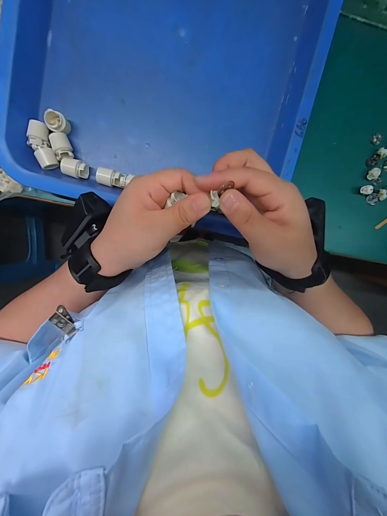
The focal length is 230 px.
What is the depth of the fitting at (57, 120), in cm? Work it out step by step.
Opposite edges: (43, 117), (71, 127)
Real span ≈ 3.5 cm
Apparent span = √((71 − 43)² + (127 − 117)²) = 30 px
Depth = focal length × real span / apparent span = 230 × 3.5 / 30 = 26.8 cm
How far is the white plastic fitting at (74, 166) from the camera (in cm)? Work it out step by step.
Opposite edges: (60, 163), (89, 173)
Real span ≈ 3.8 cm
Apparent span = √((89 − 60)² + (173 − 163)²) = 31 px
Depth = focal length × real span / apparent span = 230 × 3.8 / 31 = 28.2 cm
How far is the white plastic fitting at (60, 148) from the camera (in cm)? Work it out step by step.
Opposite edges: (49, 134), (73, 157)
Real span ≈ 4.0 cm
Apparent span = √((73 − 49)² + (157 − 134)²) = 33 px
Depth = focal length × real span / apparent span = 230 × 4.0 / 33 = 27.9 cm
